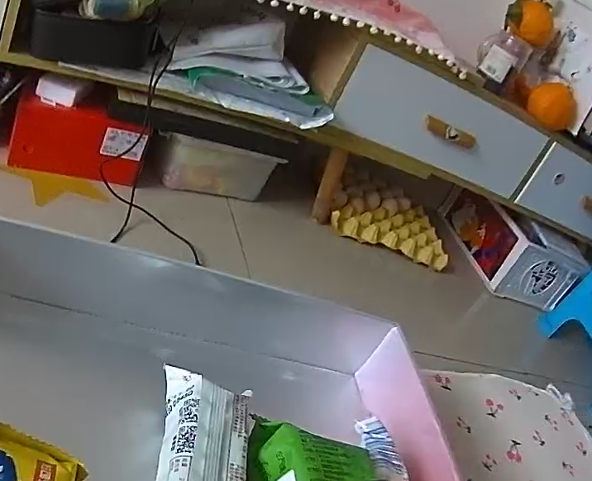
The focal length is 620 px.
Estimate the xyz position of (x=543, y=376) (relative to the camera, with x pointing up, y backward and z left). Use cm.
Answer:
(-26.4, -120.9, -53.1)

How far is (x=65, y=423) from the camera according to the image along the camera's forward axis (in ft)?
0.78

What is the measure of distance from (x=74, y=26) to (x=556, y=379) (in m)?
1.14

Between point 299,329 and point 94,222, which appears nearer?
point 299,329

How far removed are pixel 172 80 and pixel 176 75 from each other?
0.01m

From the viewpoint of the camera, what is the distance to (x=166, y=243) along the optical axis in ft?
3.11

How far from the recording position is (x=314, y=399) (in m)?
0.32

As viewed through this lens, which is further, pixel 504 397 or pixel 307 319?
pixel 504 397

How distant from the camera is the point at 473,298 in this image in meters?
1.30

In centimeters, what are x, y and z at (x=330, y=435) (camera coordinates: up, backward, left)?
(-10.0, -30.8, -1.9)

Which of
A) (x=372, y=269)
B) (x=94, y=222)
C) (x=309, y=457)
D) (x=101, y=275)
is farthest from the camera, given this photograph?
(x=372, y=269)

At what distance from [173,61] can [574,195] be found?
2.990ft

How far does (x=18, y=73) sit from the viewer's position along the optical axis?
90.5 centimetres

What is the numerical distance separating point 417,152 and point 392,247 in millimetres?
225

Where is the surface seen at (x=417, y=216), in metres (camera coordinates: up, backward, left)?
(0.062, -1.431, -0.286)

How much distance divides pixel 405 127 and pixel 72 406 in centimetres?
94.6

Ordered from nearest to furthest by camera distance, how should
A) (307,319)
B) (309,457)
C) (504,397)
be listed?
(309,457) → (307,319) → (504,397)

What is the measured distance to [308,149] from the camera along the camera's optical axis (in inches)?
48.38

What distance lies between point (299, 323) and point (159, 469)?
12.6 cm

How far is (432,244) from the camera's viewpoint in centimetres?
133.4

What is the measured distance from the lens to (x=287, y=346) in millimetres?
332

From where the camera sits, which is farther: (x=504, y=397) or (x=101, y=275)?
(x=504, y=397)

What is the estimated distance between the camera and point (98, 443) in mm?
237
